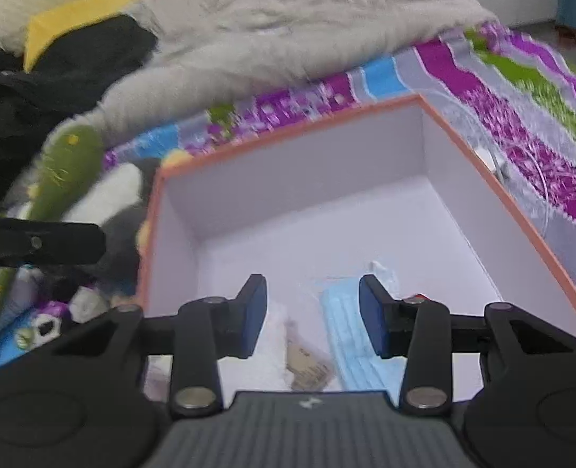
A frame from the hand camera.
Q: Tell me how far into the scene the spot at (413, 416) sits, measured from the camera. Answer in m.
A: About 0.055 m from the camera.
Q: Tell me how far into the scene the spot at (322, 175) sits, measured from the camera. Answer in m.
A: About 0.460 m from the camera.
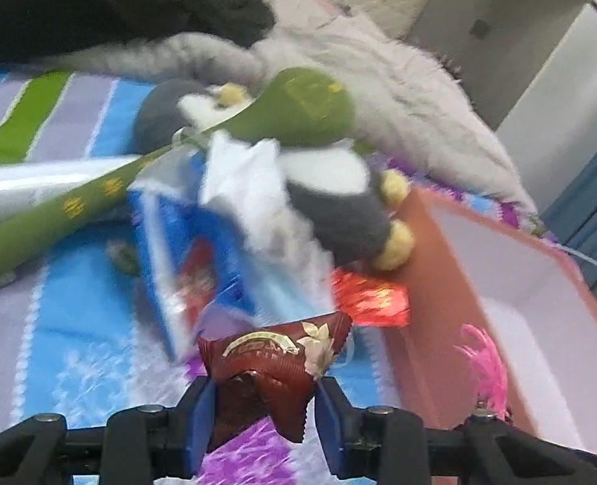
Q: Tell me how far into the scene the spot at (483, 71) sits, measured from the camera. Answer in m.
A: About 2.120 m from the camera.
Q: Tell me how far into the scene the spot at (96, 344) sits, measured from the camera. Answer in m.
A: About 0.319 m from the camera.
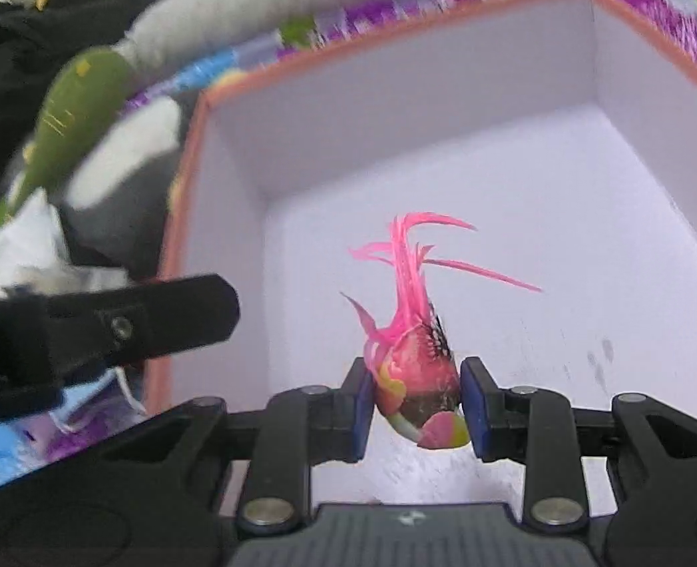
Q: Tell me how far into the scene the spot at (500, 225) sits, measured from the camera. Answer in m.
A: About 0.335 m from the camera.
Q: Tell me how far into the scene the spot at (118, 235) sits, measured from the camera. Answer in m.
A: About 0.347 m from the camera.
